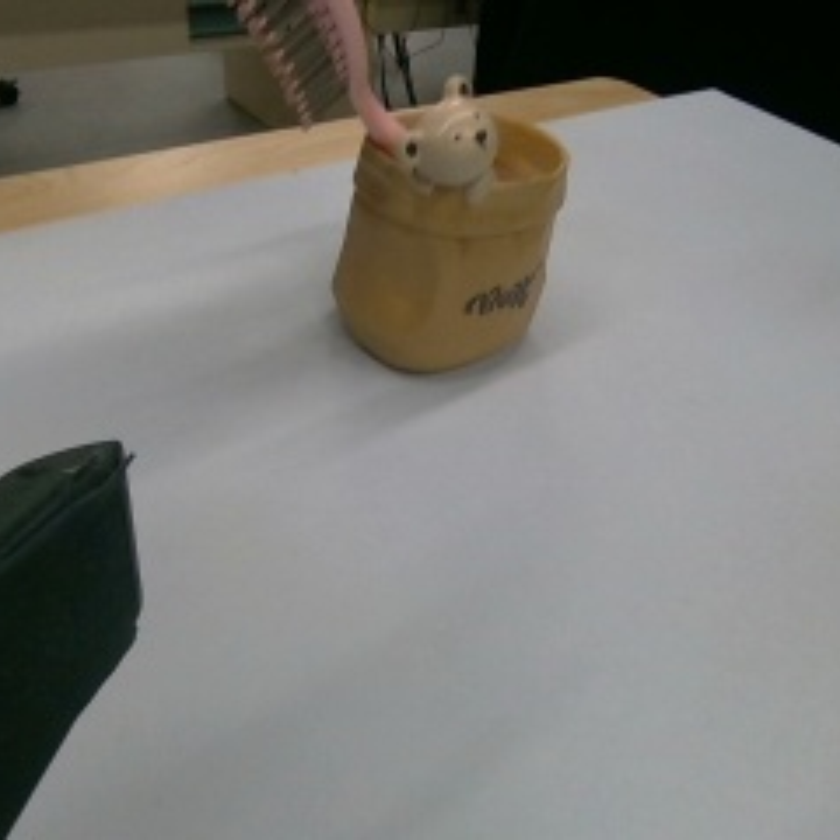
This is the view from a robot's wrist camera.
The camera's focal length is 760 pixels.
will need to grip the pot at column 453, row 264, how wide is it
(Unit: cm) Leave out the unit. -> 7.5
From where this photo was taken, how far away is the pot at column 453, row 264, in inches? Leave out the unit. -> 10.4
